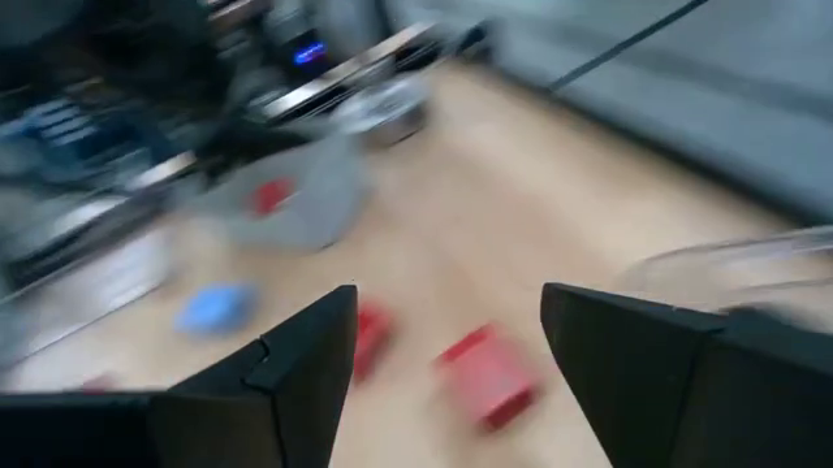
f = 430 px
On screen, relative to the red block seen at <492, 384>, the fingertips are higher.
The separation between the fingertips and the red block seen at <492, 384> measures 18.5 centimeters.
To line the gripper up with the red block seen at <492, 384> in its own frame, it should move 3.9 centimeters to the right and 13.1 centimeters down.
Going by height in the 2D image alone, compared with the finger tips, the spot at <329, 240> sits higher.
